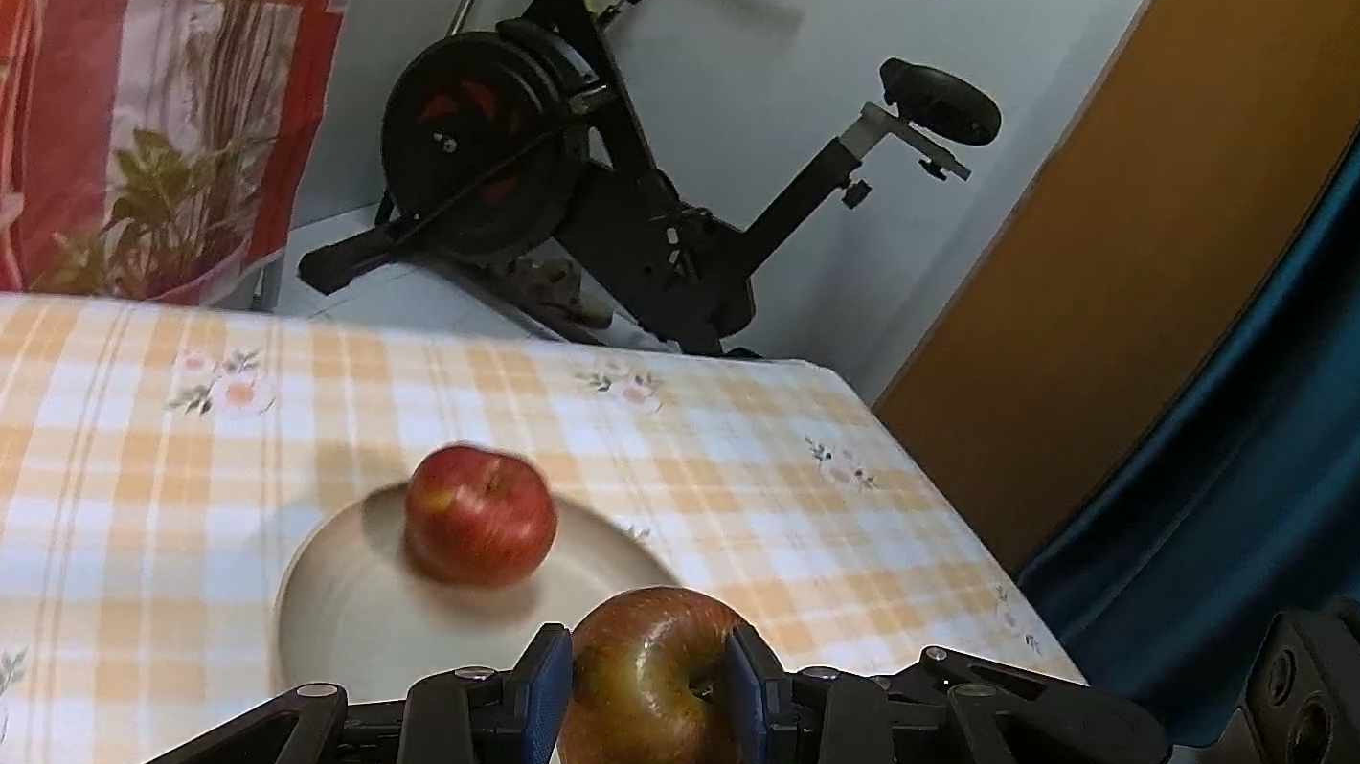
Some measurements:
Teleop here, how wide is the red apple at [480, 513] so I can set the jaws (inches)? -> That'd be about 2.6 in.
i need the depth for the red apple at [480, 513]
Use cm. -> Looks like 29.0 cm.
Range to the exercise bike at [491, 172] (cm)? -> Roughly 126.2 cm from the viewpoint.
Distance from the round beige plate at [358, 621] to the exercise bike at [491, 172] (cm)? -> That's roughly 118.0 cm.
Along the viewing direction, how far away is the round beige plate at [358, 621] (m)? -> 0.284 m, roughly.
